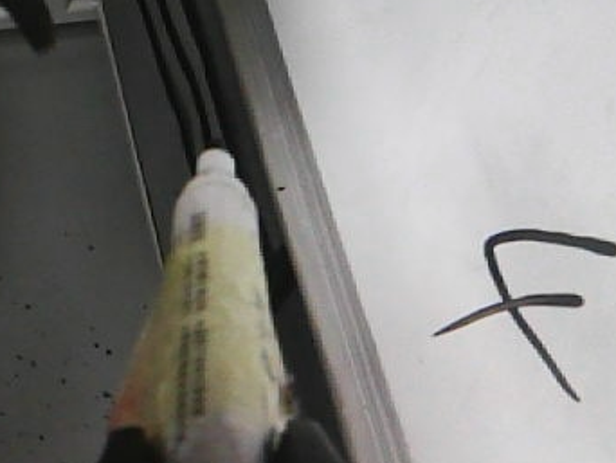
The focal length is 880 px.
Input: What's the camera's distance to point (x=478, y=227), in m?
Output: 0.286
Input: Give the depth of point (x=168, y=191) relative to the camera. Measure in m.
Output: 0.642
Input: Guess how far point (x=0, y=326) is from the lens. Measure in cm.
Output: 109.4
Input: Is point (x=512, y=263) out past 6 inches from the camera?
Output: Yes.
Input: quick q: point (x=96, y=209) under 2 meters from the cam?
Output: Yes.
